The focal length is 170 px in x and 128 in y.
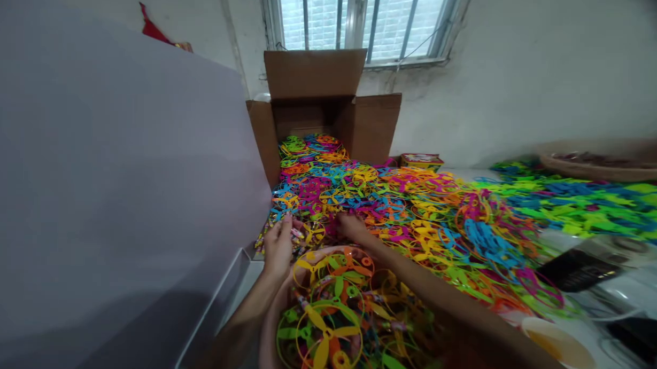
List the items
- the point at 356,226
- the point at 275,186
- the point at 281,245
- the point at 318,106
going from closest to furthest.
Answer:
the point at 281,245
the point at 356,226
the point at 275,186
the point at 318,106

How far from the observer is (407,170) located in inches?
29.42

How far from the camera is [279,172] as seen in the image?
0.766 m

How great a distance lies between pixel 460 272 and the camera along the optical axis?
0.457 meters

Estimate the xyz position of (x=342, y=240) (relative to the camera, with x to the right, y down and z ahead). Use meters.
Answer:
(0.037, 0.230, 0.534)

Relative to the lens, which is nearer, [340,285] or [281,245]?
[281,245]

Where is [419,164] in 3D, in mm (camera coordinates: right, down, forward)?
(519, -154, 1079)

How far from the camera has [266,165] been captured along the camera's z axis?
0.640 metres

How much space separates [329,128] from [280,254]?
3.114 feet

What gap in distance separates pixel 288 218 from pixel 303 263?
145 millimetres

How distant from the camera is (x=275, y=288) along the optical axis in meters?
0.261

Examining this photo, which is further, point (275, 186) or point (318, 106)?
point (318, 106)

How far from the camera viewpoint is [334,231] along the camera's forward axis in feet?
1.815

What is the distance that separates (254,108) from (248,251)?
587mm

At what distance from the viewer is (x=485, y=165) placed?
4.189 ft

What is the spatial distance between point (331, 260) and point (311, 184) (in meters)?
0.401

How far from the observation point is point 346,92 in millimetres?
648

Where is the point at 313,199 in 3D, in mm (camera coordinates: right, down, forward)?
(-66, 78, 671)

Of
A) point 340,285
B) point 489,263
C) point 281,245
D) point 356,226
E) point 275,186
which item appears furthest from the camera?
point 275,186

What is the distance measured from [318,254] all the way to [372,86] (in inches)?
43.17

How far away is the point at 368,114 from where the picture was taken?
0.680 metres

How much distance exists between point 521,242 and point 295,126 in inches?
43.94

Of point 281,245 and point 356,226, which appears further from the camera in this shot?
point 356,226
